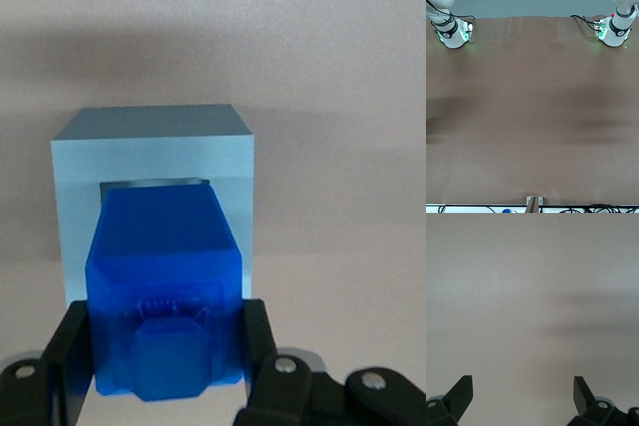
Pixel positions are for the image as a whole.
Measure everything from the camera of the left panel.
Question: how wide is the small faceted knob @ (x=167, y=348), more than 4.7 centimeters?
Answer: No

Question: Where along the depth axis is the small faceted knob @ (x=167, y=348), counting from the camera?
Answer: 0.131 meters

